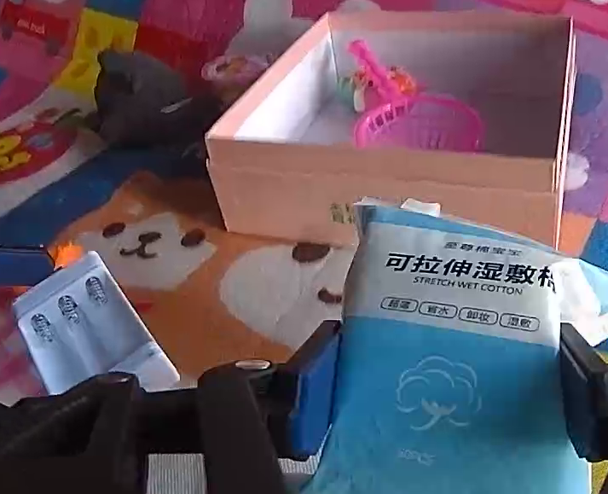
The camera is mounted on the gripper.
Query: Camera-wise, pixel (246, 252) or the pink box near (394, 182), which is closer?
Result: pink box near (394, 182)
Query: Find a blue-and-white packet. Give the pixel, then the depth in millimetres.
Result: (449, 361), 114 mm
